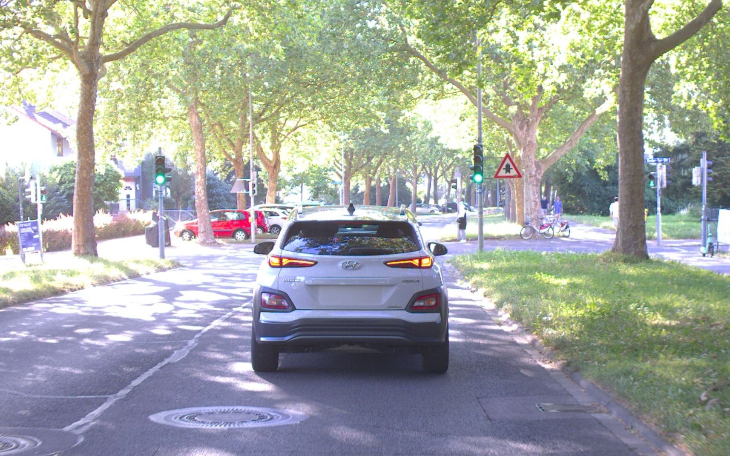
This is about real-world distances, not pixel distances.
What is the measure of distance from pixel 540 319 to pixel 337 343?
6.16 metres

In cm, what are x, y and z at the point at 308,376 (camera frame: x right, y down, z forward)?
(-51, 135, 1342)

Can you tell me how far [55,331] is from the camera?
1860 centimetres

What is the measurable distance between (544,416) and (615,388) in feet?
3.81

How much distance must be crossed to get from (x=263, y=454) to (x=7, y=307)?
14.1m

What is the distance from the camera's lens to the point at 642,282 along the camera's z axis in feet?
80.2

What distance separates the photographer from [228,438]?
9.80 m

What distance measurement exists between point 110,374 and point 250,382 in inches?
61.9

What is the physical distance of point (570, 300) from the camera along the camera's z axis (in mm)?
20308

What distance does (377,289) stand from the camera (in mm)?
12781

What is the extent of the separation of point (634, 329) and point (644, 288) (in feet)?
25.3

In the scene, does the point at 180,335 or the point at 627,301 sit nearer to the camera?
the point at 180,335

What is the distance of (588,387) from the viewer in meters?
12.8

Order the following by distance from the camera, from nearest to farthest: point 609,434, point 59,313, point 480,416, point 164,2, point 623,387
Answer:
point 609,434
point 480,416
point 623,387
point 59,313
point 164,2

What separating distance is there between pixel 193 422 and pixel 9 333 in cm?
810

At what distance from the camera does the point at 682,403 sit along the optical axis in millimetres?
10228

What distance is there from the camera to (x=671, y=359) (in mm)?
12961

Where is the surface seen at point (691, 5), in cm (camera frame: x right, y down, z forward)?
(822, -557, 3680)

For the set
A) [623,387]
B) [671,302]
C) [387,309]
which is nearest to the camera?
[623,387]

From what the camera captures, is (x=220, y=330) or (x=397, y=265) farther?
(x=220, y=330)

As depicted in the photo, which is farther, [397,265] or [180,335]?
[180,335]

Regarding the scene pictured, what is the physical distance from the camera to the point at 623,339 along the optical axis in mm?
15000

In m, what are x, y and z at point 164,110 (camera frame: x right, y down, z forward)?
(-8.39, -4.86, 61.05)
